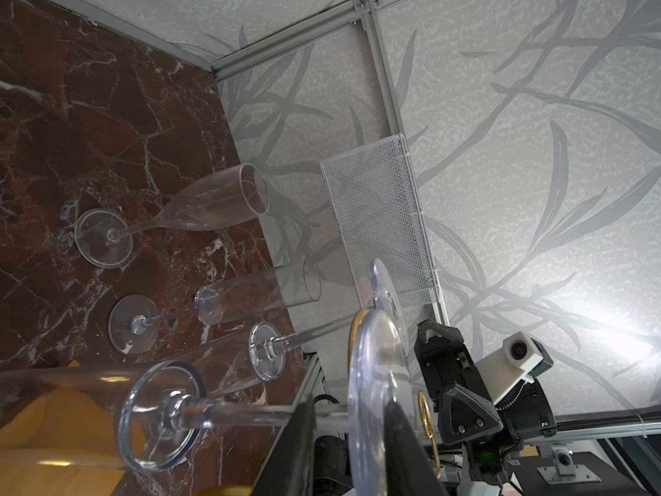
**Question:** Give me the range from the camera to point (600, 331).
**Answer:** Roughly 702 mm.

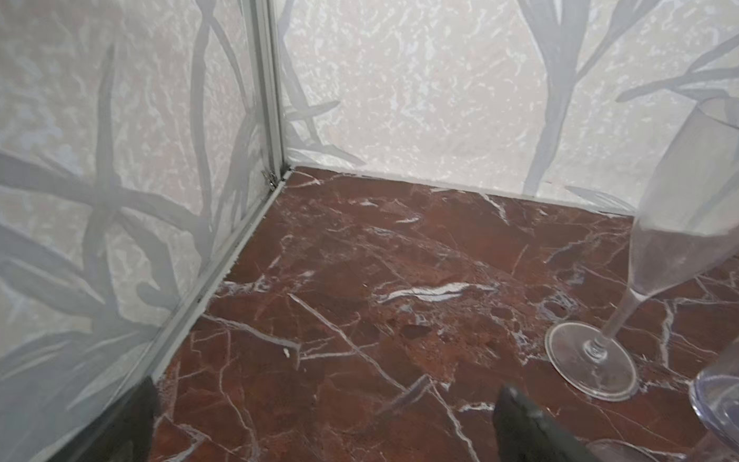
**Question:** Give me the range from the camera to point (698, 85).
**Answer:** Roughly 443 mm.

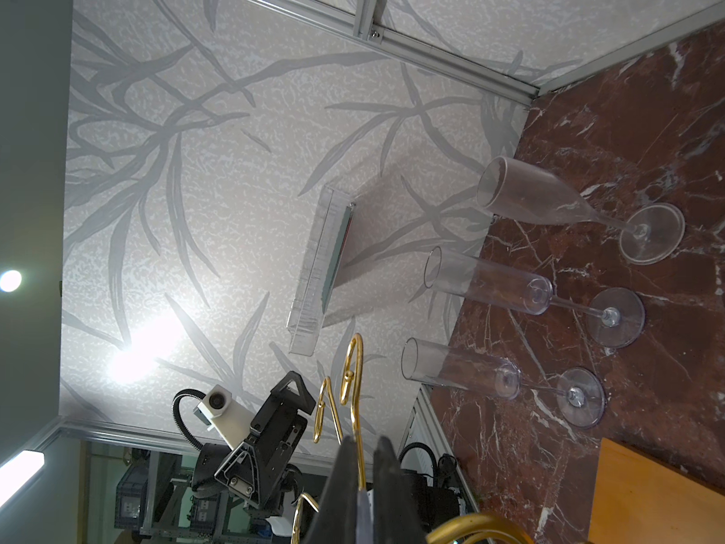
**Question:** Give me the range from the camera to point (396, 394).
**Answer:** Roughly 887 mm.

